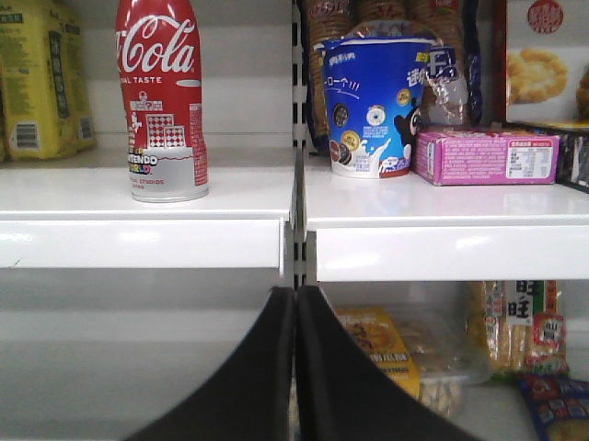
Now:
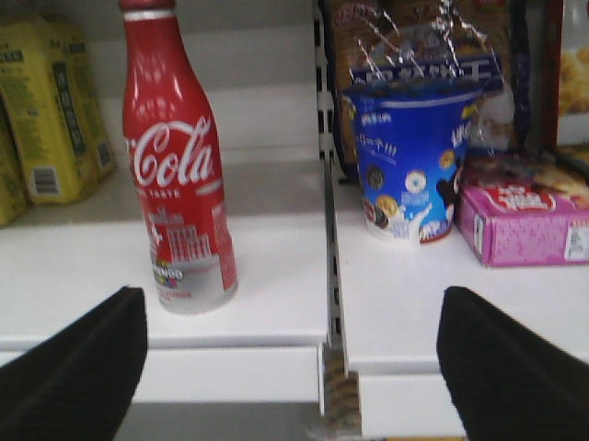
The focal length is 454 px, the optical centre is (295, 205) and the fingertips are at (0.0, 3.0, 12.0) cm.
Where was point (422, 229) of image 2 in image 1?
[382, 163]
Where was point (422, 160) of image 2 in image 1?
[382, 95]
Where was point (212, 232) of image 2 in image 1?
[188, 126]
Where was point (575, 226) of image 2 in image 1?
[514, 146]
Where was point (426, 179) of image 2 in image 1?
[385, 113]
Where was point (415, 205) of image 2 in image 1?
[375, 138]
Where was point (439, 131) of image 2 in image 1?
[396, 68]
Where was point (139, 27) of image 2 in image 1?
out of view
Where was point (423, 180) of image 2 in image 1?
[383, 114]
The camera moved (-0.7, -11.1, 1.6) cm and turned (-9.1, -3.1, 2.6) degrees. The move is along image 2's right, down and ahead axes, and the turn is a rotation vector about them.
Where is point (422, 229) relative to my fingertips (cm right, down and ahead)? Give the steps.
In image 1: (382, 163)
Lens distortion: small
Corrected for the turn = (382, 163) rotated by (9.1, 3.1, -2.6) degrees = (407, 83)
Shift in y = 83 - 229 = -146 px
Pixels from centre = 83 - 205 = -122 px
Depth = (focal length × move down - pixels from centre × move ahead) / shift = (454 × (-11.1) - (-122) × 1.6) / (-146) = (-5039.4 - (-195.2)) / (-146) = -4844.2 / (-146) = 33.2 cm
Right of the camera = (x - centre x) × depth / focal length = (422 - 295) × 33.2 / 454 = 9.3 cm
Down from the camera = (y - centre y) × depth / focal length = (229 - 205) × 33.2 / 454 = 1.8 cm
From the fingertips = (right, down, depth) - fingertips = (9.3, 1.8, 33.2) - (0.0, 3.0, 12.0) = (9.3, -1.2, 21.2) cm
Would the fingertips close on that exact spot? no
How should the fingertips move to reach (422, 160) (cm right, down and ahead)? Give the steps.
In image 1: (382, 95)
Lens distortion: small
Corrected for the turn = (382, 95) rotated by (9.1, 3.1, -2.6) degrees = (406, 8)
Shift in y = 8 - 160 = -152 px
Pixels from centre = 8 - 205 = -197 px
Depth = (focal length × move down - pixels from centre × move ahead) / shift = (454 × (-11.1) - (-197) × 1.6) / (-152) = (-5039.4 - (-315.2)) / (-152) = -4724.2 / (-152) = 31.1 cm
Right of the camera = (x - centre x) × depth / focal length = (422 - 295) × 31.1 / 454 = 8.7 cm
Down from the camera = (y - centre y) × depth / focal length = (160 - 205) × 31.1 / 454 = -3.1 cm
From the fingertips = (right, down, depth) - fingertips = (8.7, -3.1, 31.1) - (0.0, 3.0, 12.0) = (8.7, -6.1, 19.1) cm
Would the fingertips close on that exact spot? no
